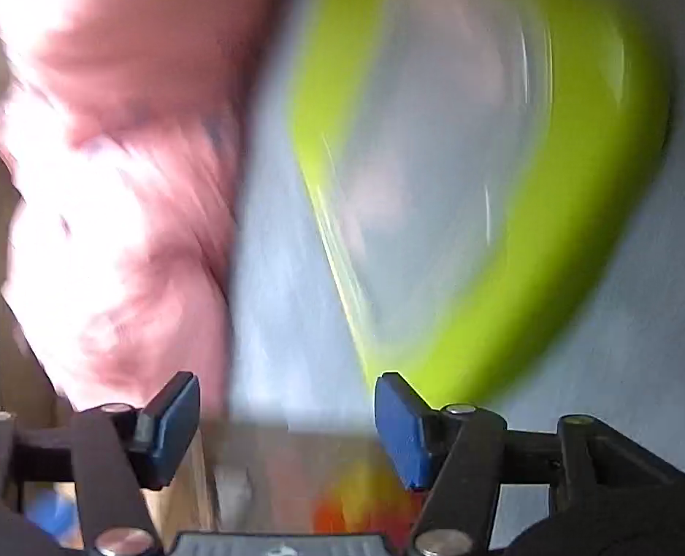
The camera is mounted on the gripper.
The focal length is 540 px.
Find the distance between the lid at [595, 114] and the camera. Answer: Around 16.3cm.
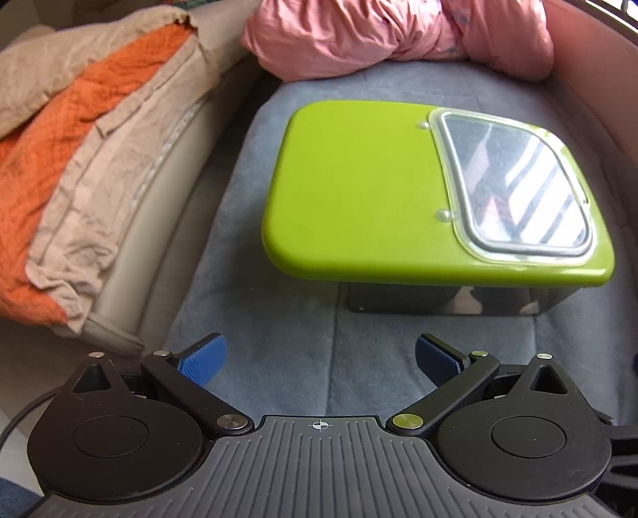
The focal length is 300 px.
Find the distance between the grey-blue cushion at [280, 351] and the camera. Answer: Around 33.7cm.
